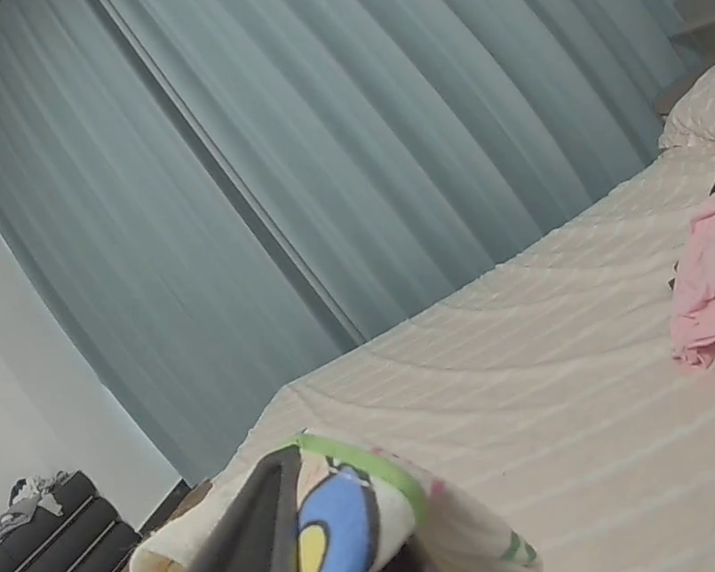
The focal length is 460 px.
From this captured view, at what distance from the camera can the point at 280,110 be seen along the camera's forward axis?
1.594 metres

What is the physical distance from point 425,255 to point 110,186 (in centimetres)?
146.1

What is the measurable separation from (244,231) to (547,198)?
1.151 meters

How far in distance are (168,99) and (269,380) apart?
131.2 centimetres

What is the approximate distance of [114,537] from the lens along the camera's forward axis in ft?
6.937

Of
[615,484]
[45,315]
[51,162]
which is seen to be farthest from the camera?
[45,315]

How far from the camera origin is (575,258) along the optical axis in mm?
1028

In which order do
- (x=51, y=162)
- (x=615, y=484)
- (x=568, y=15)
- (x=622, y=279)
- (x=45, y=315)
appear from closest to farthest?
(x=615, y=484), (x=622, y=279), (x=568, y=15), (x=51, y=162), (x=45, y=315)

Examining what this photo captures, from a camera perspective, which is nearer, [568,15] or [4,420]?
[568,15]

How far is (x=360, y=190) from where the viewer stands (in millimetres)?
1642

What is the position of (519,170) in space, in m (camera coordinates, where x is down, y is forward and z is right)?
(-0.373, 1.479, 0.548)

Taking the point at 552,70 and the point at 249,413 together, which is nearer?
the point at 552,70

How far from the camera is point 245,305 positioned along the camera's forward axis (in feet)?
6.396

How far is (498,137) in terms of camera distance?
4.774 feet

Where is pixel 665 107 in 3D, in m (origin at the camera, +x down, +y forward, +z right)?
(-0.543, 1.297, 1.029)

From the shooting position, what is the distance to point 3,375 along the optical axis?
205.4 cm

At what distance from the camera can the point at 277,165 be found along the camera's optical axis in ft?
5.510

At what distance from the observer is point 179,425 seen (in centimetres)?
237.0

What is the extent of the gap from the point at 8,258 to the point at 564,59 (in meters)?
2.985

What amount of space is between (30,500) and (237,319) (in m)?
1.484

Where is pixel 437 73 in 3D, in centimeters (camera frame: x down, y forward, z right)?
(-69.4, 142.1, 28.0)

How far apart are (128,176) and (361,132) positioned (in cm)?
109.8

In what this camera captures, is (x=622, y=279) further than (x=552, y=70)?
No
